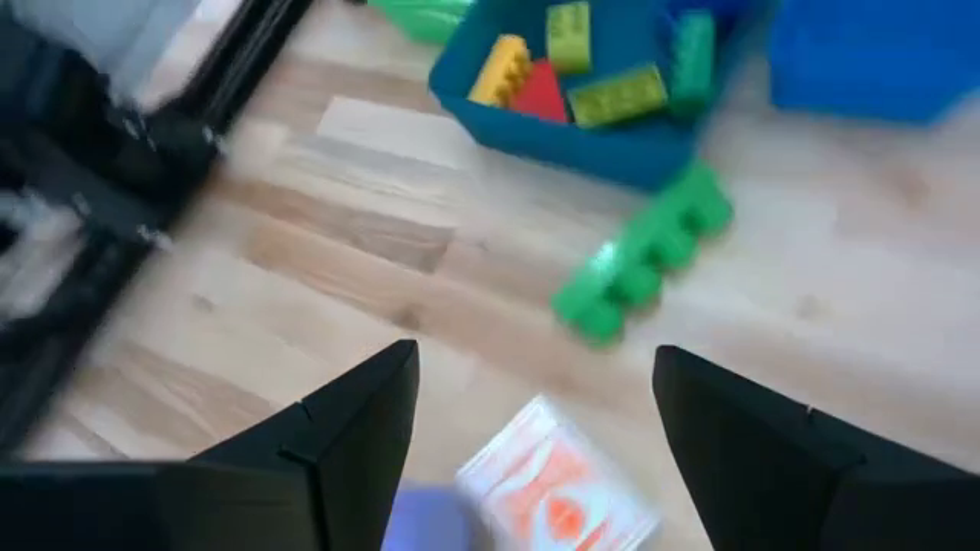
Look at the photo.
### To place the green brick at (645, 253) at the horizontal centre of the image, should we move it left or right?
left

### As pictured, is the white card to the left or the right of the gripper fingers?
right

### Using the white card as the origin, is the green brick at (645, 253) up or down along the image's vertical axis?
up

